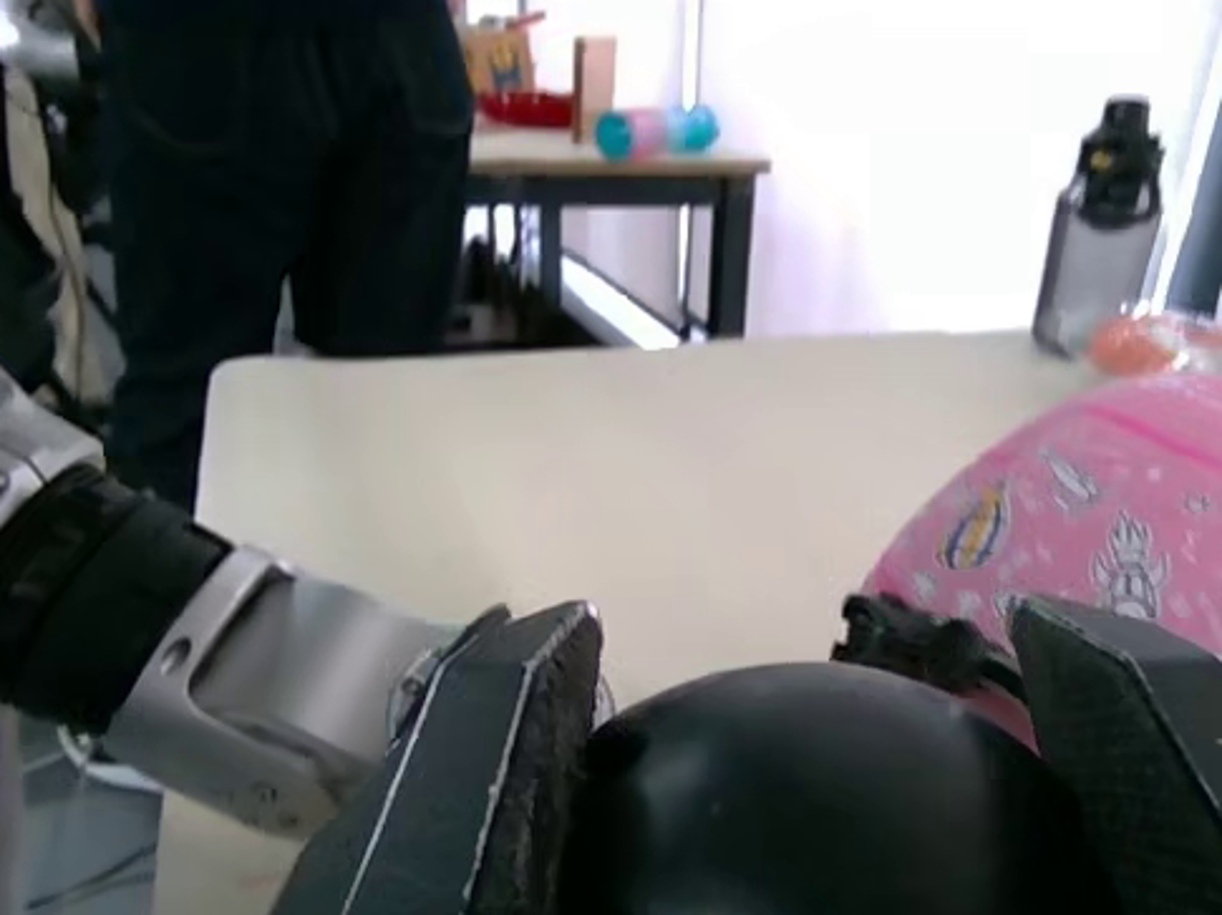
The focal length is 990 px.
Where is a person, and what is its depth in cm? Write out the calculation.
Pixel: (283, 147)
Endpoints: (113, 241), (461, 231)
Size in the image = sqrt((461 - 113)^2 + (241 - 231)^2) = 348 px
True size: about 37.7 cm
Distance = focal length * true size / size in the image = 990 * 37.7 / 348 = 107.2 cm
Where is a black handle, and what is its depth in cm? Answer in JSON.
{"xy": [822, 853], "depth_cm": 7.1}
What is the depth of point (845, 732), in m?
0.079
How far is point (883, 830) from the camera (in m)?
0.072
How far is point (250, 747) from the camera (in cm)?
23.7
